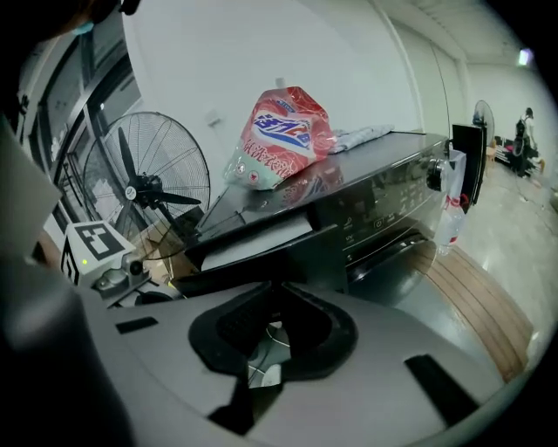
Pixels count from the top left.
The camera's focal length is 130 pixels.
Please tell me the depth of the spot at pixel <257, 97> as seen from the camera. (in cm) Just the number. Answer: 63.6
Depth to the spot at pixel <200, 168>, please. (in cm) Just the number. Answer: 55.9
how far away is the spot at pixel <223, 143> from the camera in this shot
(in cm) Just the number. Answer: 73.6
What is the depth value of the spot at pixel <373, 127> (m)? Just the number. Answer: 0.271
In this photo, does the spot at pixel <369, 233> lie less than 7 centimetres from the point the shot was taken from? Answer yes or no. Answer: No.
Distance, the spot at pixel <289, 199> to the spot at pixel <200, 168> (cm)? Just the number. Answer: 58.7
